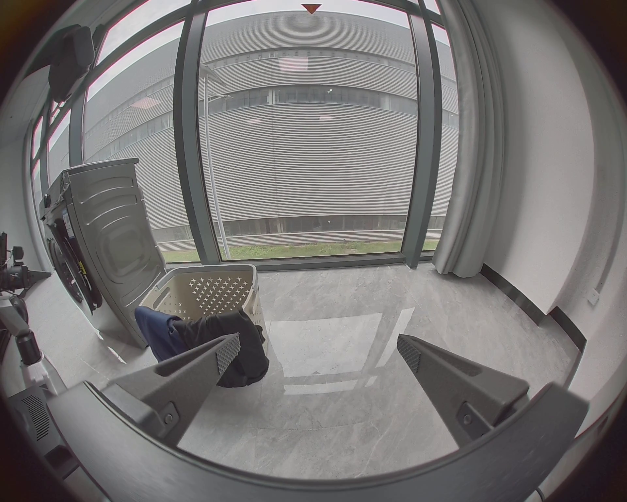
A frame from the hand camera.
**Please tell me whether the spot at (282, 179) or the spot at (322, 324) is farther from the camera.**
The spot at (282, 179).

**Which of the spot at (429, 141) and the spot at (163, 253) is at the greater distance from the camera?**
The spot at (163, 253).

**Give the depth of the spot at (331, 118) relative to the camera. [millimetres] A rough figure will do.**
833 mm.

**In terms of distance from the camera, by what margin does the spot at (341, 216) exceed the spot at (278, 293) in millimetres? A rough figure will do.**
164 mm.

**Taking depth into account, what's the distance between the spot at (322, 324) and the spot at (341, 216) in millimetres? A rough figure will do.**
691 mm.

**Distance of the spot at (331, 118) relative to the spot at (429, 141) in millimetres? A rough figure will do.**
603 mm.

